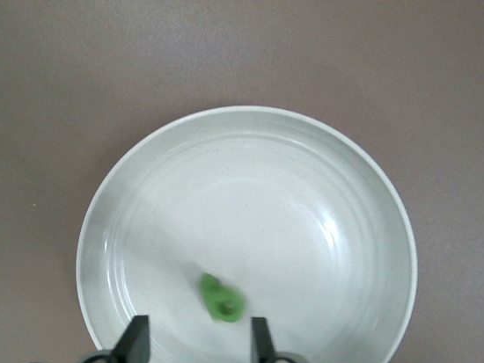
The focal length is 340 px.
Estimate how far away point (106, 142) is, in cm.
21.8
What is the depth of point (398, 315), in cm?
20.0
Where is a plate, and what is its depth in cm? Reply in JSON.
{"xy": [260, 198], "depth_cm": 21.2}
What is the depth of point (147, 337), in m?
0.15
